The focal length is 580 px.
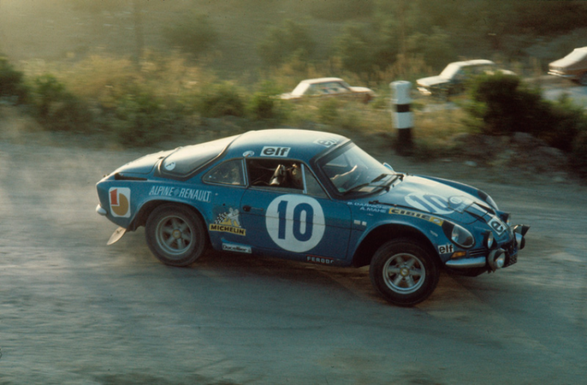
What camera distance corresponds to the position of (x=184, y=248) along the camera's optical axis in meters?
6.30

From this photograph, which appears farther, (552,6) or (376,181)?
(552,6)

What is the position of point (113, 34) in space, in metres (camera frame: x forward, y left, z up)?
(36.91, 11.47, 10.10)

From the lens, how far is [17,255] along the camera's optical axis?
6543mm

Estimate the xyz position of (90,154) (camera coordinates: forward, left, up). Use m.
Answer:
(10.34, 3.62, 0.68)

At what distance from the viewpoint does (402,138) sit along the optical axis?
10336 mm

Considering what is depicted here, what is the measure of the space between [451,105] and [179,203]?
28.8 feet

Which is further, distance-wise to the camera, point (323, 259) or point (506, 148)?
point (506, 148)

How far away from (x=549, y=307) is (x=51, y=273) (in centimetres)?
506

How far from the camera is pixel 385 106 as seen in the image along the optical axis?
13156mm

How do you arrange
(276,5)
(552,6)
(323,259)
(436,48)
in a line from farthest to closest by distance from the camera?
1. (276,5)
2. (552,6)
3. (436,48)
4. (323,259)

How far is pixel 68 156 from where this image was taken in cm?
1019

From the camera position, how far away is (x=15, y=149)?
33.9ft

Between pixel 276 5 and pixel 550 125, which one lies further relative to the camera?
pixel 276 5

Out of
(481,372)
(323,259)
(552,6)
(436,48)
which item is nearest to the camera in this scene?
(481,372)

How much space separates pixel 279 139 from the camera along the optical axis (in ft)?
20.3

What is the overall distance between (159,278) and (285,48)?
98.7 feet

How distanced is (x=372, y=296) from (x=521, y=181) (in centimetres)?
498

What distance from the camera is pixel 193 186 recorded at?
610 centimetres

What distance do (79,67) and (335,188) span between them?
9397mm

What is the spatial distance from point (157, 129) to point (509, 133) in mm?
6543

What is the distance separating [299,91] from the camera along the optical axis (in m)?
17.0

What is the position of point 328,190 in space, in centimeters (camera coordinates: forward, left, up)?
(568, -35, 2)
